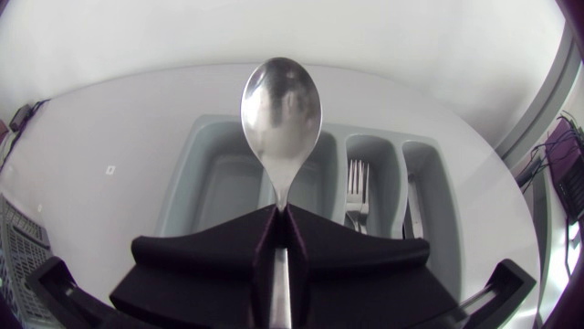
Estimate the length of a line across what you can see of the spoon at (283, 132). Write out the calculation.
True span ≈ 3.7 cm
Opposite edges: (251, 147), (321, 115)
Apparent span = sqrt((321 - 251)^2 + (147 - 115)^2) = 77 px
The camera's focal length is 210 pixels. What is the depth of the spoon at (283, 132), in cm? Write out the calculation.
Distance from the camera = focal length * true span / apparent span = 210 * 3.7 / 77 = 10.1 cm
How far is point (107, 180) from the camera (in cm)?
22.1
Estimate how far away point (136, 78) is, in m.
0.377
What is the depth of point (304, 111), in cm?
9.5
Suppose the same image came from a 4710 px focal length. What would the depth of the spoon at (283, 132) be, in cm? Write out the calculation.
Distance from the camera = focal length * true span / apparent span = 4710 * 3.7 / 77 = 226.3 cm
